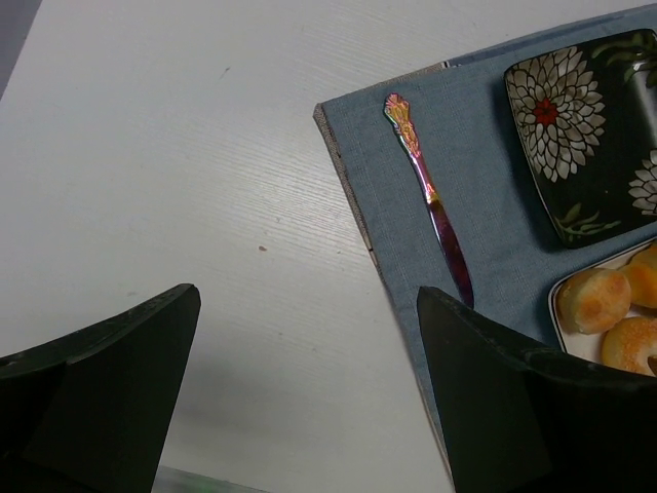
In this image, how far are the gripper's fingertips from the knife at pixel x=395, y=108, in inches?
approx. 11.8 in
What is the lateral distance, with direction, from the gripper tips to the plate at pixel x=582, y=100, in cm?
right 27.9 cm
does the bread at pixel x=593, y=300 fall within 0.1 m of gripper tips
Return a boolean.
false
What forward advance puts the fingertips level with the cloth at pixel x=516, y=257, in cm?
approx. 17.1 cm
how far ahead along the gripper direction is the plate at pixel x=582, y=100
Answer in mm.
approx. 308 mm
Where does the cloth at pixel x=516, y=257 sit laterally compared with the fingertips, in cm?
right 20.2 cm
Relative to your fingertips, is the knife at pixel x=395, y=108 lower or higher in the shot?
higher
